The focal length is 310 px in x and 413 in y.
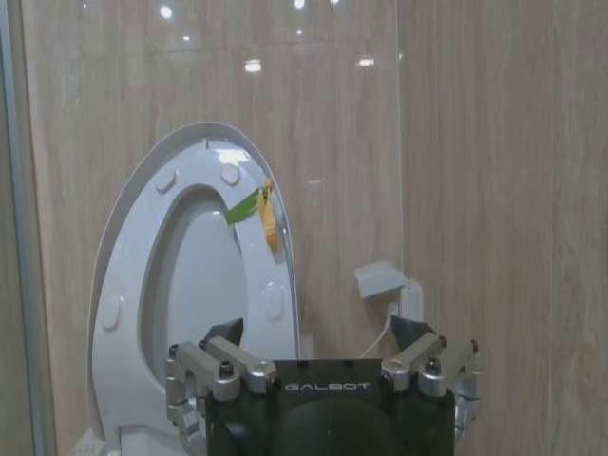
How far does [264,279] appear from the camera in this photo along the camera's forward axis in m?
0.55

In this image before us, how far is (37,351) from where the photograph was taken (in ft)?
2.91

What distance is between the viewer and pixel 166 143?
65.4 cm

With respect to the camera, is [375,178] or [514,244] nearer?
[514,244]

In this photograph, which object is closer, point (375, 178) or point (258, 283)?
point (258, 283)

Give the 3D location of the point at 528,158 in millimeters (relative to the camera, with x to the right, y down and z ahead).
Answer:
(302, -75, 413)

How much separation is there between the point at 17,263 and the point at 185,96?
59.7 cm

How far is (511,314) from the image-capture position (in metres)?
0.47

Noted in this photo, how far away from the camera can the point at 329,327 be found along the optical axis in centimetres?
88.4

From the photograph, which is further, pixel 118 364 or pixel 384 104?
pixel 384 104

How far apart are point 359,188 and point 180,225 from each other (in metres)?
0.50

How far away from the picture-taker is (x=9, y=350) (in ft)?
2.73

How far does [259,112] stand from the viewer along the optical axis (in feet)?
2.92

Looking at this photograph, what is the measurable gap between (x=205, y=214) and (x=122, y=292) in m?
0.19

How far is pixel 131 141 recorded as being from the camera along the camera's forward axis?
889 mm

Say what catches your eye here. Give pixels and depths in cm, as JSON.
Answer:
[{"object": "raised toilet lid", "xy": [142, 210], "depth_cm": 60.5}, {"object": "wall socket", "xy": [386, 285], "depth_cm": 77.3}]

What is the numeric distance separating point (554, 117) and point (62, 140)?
1151 millimetres

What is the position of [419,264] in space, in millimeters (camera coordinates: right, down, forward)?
(303, 67, 825)
